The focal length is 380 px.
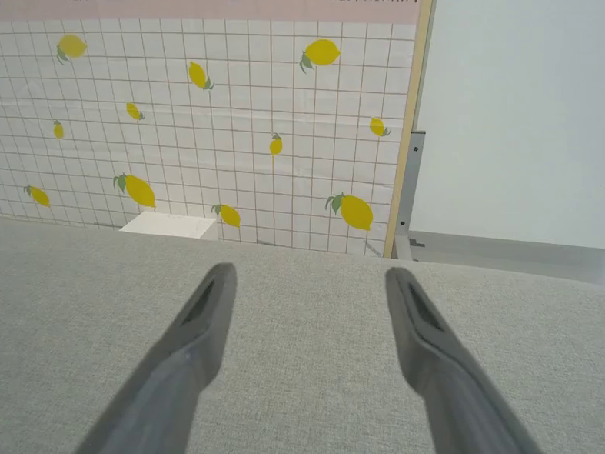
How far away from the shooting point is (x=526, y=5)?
853 millimetres

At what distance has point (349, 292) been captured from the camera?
389 mm

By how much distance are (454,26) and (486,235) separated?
564 millimetres

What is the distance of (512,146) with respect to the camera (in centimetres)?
98.8

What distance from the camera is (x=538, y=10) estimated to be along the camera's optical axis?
2.799 ft

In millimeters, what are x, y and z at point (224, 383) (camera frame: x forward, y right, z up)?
(271, -57, -114)

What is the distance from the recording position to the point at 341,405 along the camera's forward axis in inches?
10.19

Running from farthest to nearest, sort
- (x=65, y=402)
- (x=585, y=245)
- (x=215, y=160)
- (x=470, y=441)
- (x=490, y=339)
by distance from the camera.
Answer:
(x=585, y=245) → (x=215, y=160) → (x=490, y=339) → (x=65, y=402) → (x=470, y=441)

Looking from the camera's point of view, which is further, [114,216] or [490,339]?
[114,216]

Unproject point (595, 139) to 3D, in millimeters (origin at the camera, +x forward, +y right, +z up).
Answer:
(945, 730, 218)

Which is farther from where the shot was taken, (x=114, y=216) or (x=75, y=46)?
(x=114, y=216)

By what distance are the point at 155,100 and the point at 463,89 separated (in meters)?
0.757

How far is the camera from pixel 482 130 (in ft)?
3.230

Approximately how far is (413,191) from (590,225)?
0.488 m

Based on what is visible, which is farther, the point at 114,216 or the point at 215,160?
the point at 114,216

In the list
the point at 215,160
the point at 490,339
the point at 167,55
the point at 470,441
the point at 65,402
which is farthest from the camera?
the point at 215,160

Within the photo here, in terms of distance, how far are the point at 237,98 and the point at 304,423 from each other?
781 mm

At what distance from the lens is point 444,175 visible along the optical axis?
1.055 meters

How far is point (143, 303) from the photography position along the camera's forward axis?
1.150 ft

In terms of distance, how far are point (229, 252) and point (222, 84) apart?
1.811 feet

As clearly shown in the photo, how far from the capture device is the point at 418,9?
2.424 feet

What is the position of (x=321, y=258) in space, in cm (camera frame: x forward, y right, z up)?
(45.5, 2.3, -3.8)

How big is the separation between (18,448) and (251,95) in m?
0.787
